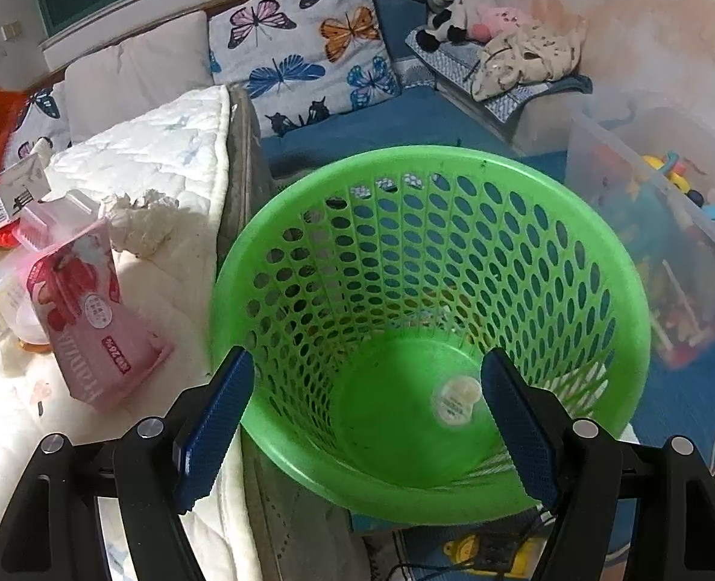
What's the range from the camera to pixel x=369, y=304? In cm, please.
approx. 39.3 centimetres
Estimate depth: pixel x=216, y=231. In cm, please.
approx. 26.5 centimetres
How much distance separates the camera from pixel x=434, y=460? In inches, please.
approx. 14.1 inches
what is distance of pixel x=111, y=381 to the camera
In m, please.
approx. 0.163 metres
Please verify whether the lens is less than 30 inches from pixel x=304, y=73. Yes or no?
no
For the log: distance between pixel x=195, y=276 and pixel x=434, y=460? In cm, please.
approx. 29.3 centimetres
